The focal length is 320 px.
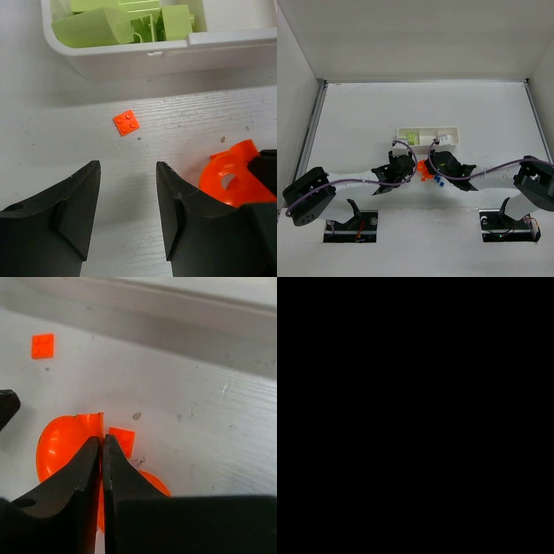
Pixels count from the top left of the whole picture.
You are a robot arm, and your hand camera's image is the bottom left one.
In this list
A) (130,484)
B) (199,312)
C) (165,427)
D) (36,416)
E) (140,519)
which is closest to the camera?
(140,519)

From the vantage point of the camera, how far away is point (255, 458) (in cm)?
16.9

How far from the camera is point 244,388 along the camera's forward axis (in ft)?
0.566

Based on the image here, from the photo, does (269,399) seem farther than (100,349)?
No

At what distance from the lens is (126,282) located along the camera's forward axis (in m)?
0.132

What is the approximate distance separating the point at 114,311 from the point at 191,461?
0.337 ft

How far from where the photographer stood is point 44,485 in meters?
0.087

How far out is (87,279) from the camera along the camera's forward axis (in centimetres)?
14.4

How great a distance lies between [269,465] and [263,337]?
6.6 cm

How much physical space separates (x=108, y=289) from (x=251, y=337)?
7.9cm

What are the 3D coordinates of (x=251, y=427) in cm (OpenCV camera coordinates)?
(5.9, 0.6, 17.0)

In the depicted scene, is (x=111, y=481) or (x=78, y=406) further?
(x=78, y=406)

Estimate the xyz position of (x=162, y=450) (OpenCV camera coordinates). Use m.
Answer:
(0.013, 0.020, 0.182)

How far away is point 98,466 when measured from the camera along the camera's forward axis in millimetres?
114

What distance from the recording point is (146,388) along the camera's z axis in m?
0.187

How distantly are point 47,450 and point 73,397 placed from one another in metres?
0.053

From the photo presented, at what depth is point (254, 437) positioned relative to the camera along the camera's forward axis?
0.170m
